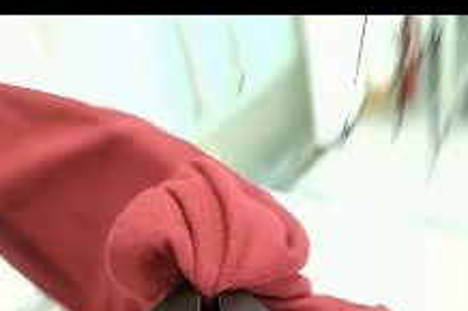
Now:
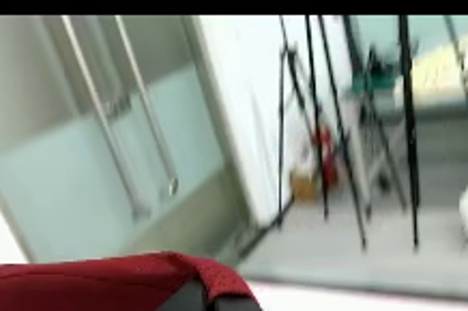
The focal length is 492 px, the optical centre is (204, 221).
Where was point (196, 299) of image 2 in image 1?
on the gripper
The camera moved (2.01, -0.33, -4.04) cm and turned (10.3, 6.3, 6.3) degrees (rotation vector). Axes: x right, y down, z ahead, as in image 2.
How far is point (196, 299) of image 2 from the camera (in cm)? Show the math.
In image 1: it moves with the camera, so can't triangulate
Estimated depth ≈ 14.2 cm
